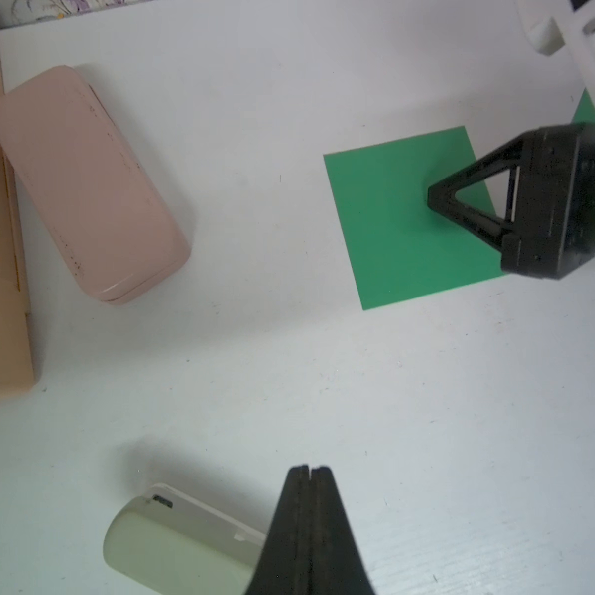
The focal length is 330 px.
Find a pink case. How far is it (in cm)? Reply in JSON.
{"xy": [109, 221], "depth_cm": 21.7}
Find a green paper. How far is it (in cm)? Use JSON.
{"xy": [414, 255], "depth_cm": 24.7}
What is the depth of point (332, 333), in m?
0.233
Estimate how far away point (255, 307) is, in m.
0.236
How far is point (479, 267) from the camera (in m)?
0.246
